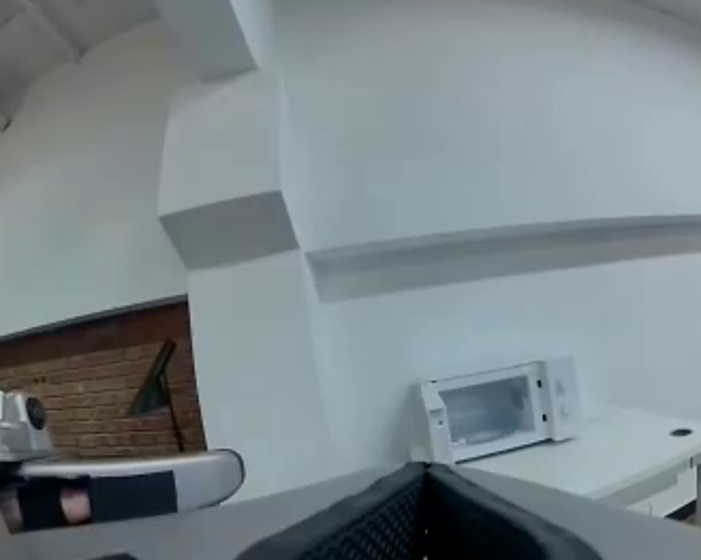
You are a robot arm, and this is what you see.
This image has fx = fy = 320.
The image puts the spot at [278, 216] at a depth of 98 cm.
Depth comparison of the spot at [663, 35] and the spot at [229, 180]: the farther is the spot at [663, 35].
The scene depth at the spot at [616, 490] is 42 cm.
Seen from the camera, the spot at [580, 105] lies at a depth of 108 cm.
From the lens, the spot at [684, 90] is about 105 cm away.
The distance between the camera and the spot at [182, 302] comes out to 125 cm.
